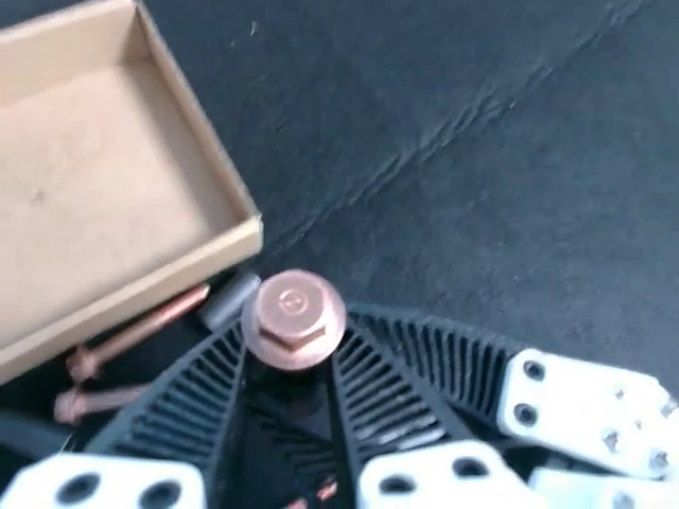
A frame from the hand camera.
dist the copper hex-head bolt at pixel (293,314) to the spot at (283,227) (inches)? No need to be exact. 7 inches
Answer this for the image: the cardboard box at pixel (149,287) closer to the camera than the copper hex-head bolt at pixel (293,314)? no
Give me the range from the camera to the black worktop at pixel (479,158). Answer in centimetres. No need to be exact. 31 centimetres
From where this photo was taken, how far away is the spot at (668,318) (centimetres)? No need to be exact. 29 centimetres
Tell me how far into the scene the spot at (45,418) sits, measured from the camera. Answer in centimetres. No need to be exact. 24 centimetres
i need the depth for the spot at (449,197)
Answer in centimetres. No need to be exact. 30 centimetres
